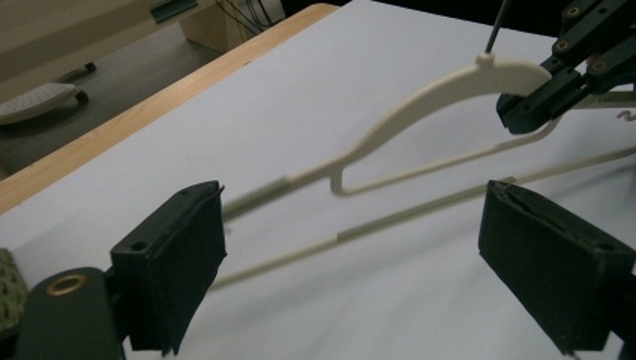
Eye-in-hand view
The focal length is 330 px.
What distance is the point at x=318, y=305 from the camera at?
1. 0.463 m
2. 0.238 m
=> 2
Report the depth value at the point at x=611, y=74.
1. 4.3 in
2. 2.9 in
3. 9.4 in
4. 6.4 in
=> 4
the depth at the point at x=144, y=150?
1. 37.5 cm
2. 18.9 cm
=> 1
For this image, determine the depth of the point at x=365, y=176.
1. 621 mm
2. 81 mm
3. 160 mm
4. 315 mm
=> 4
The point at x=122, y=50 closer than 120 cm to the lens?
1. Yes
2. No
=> 2
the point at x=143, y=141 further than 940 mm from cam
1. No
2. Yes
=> 1
